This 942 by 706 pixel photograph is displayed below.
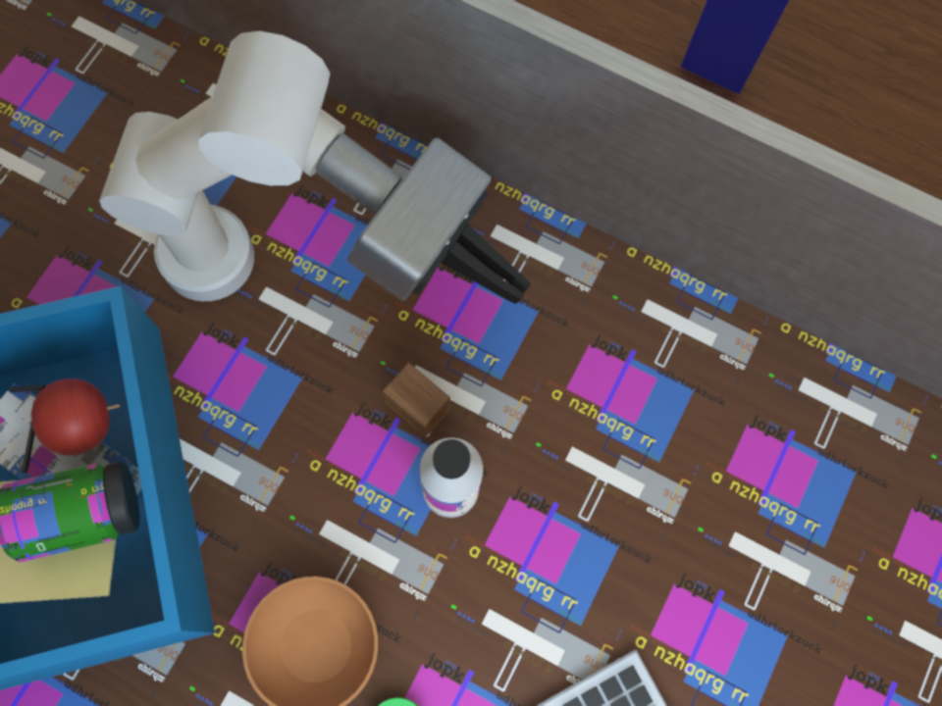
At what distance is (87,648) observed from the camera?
765 mm

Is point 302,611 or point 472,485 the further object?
point 302,611

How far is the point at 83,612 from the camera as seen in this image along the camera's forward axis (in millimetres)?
885

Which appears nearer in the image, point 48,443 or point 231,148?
point 231,148

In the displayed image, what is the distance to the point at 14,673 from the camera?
2.490 ft

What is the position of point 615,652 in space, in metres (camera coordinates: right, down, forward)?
(0.132, 0.273, 0.889)

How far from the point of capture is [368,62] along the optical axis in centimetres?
93.8

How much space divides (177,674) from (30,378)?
318mm

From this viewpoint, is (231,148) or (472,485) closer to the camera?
(231,148)

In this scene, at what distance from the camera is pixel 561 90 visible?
818 mm

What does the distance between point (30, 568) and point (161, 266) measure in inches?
11.99

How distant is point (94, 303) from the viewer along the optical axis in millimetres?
848

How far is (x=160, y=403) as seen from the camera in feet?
2.929

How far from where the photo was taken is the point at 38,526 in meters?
0.765

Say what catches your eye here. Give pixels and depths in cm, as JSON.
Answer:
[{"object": "jar", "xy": [67, 510], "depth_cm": 76.9}, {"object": "block", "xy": [417, 399], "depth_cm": 90.0}]

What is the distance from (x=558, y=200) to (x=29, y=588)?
604mm

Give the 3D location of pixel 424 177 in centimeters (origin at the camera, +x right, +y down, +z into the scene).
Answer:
(-4.1, -15.5, 86.4)

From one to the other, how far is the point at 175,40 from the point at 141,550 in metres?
0.547
